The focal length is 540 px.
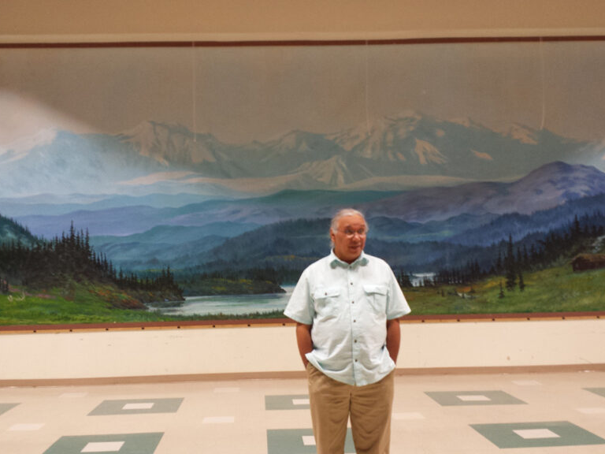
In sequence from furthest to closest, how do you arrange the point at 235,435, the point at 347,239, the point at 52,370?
the point at 52,370
the point at 235,435
the point at 347,239

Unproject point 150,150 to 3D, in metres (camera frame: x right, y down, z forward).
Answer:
(-1.65, -0.83, 5.85)

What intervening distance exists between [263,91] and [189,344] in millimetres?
2832

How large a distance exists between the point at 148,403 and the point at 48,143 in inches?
119

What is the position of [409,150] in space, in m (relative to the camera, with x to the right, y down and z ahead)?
(1.17, -0.84, 6.04)

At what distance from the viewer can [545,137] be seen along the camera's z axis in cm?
614

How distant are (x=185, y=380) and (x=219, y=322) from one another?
683 mm

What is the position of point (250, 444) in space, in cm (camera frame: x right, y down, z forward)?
(-36, 150, 373)

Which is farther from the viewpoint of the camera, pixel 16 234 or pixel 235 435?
pixel 16 234

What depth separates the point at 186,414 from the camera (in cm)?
447

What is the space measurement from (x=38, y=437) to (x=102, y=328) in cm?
178

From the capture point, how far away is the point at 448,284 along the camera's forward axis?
5945 millimetres

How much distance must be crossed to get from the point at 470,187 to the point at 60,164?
14.7 feet

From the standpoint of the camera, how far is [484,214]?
19.8 feet

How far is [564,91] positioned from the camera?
616cm

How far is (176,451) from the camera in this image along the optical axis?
11.9 feet

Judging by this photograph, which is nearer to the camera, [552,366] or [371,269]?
[371,269]

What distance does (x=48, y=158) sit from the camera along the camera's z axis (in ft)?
19.0

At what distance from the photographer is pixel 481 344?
5.85 meters

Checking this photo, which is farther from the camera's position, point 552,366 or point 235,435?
point 552,366

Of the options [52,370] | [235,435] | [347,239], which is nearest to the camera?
[347,239]

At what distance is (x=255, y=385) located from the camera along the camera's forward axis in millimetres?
5426

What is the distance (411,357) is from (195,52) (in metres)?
4.01
